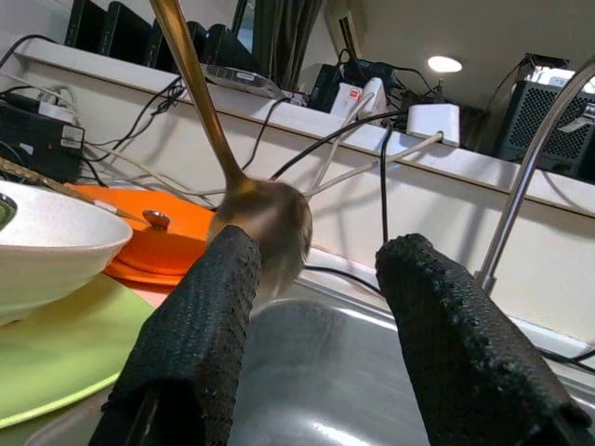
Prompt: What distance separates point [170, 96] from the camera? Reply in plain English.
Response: Around 57.6 cm.

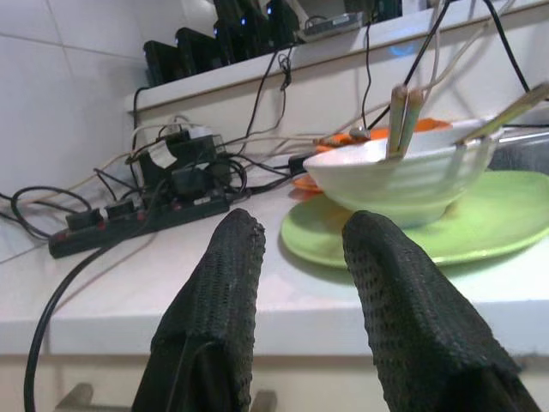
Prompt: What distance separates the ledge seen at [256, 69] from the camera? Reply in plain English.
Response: Around 71.9 cm.

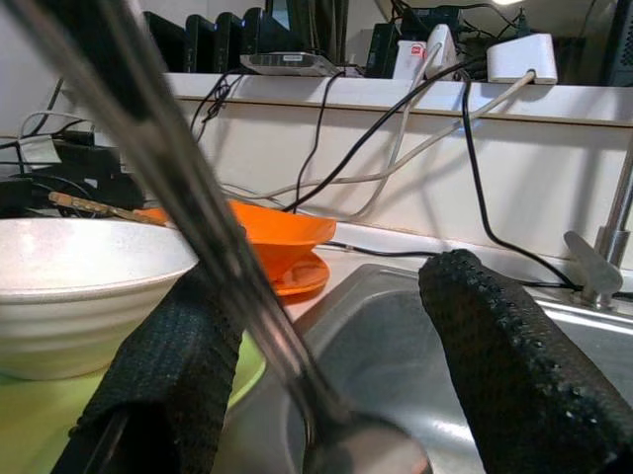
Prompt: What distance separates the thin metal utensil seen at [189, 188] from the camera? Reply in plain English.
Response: Around 6.6 cm.

